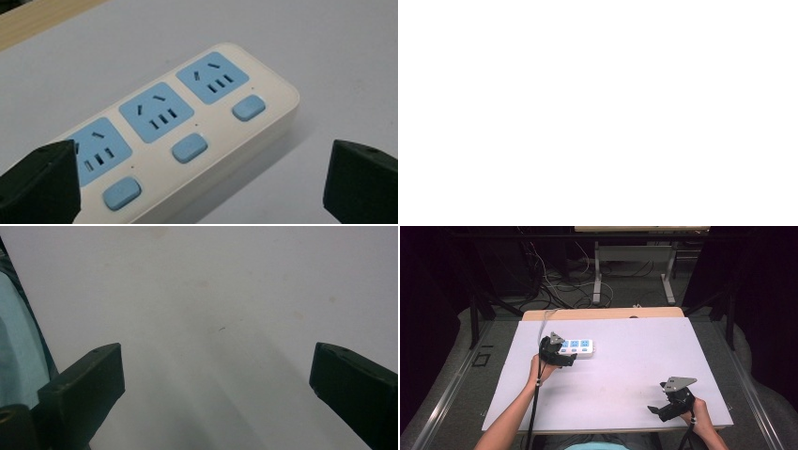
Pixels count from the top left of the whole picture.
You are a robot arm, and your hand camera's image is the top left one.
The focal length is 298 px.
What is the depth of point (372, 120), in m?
0.190
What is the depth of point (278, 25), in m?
0.245
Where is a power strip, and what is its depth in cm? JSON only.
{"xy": [178, 145], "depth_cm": 15.7}
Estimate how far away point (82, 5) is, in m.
0.314
